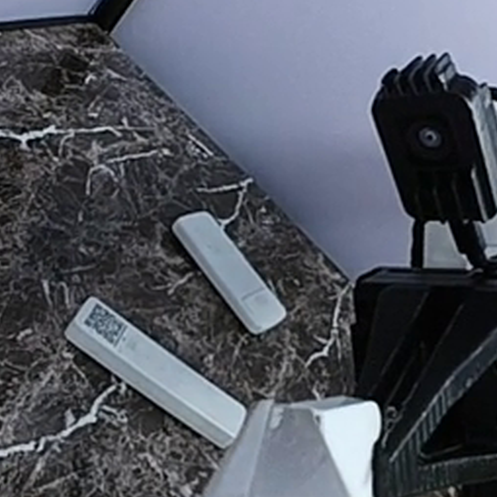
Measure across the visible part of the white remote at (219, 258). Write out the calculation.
Physical size ≈ 13.4 cm
Edge pixels: (185, 215), (272, 326)
Apparent size = √((272 - 185)² + (326 - 215)²) = 141 px
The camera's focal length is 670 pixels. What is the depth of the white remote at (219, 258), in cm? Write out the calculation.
Distance from the camera = focal length × physical size / apparent size = 670 × 13.4 / 141 = 63.7 cm
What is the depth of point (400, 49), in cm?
77.3
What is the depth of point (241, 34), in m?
0.836
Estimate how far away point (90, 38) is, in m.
0.777
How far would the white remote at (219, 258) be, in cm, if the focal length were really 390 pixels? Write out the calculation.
Distance from the camera = focal length × physical size / apparent size = 390 × 13.4 / 141 = 37.1 cm
